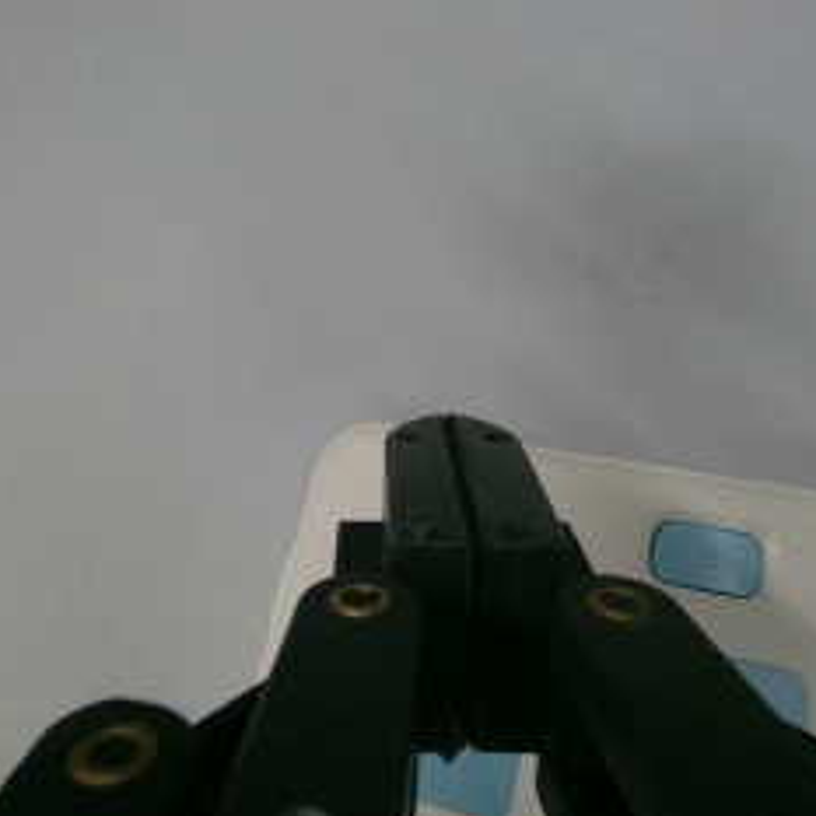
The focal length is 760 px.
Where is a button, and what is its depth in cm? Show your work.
Location: (705, 558)
Edges: (651, 548), (761, 569)
Apparent size = √((761 - 651)² + (569 - 548)²) = 112 px
Actual size ≈ 1.8 cm
Distance = focal length · actual size / apparent size = 760 · 1.8 / 112 = 12.2 cm
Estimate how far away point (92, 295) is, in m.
0.22
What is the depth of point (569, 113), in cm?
20.5
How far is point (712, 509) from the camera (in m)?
0.13
